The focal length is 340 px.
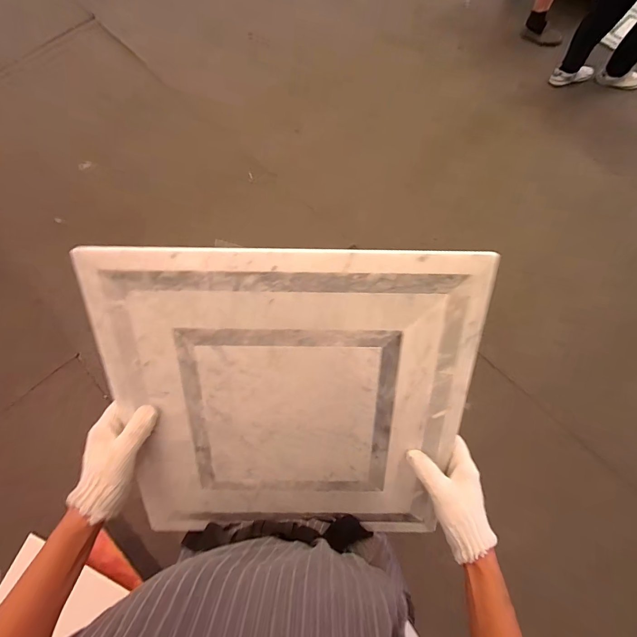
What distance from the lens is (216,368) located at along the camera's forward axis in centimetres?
37.4

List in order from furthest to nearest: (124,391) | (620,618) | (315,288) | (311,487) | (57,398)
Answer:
(57,398) → (620,618) → (311,487) → (124,391) → (315,288)

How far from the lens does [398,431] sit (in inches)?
16.20

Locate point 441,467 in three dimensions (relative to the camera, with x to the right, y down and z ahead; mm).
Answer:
(154, 187, 429)

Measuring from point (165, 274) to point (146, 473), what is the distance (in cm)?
27.5

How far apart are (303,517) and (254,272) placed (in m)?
0.350

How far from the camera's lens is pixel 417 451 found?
1.368 ft

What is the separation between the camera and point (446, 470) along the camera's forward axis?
0.429 m

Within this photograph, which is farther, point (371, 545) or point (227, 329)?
point (371, 545)

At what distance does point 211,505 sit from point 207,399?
183mm

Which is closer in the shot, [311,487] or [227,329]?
[227,329]

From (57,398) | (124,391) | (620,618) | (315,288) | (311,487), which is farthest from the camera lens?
(57,398)

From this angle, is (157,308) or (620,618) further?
(620,618)

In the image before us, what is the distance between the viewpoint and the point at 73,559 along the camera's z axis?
0.352 meters

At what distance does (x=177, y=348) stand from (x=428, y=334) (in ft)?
0.868

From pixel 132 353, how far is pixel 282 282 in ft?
0.596

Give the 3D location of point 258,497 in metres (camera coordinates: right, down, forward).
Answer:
(-0.081, 0.240, 0.459)

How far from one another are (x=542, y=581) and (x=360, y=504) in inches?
60.59

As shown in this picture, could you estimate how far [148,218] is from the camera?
2104 mm

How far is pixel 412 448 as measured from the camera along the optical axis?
418mm

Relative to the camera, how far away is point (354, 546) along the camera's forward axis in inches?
17.26

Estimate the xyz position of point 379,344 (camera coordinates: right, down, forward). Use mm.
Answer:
(64, 27, 361)

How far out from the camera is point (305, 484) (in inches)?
17.80
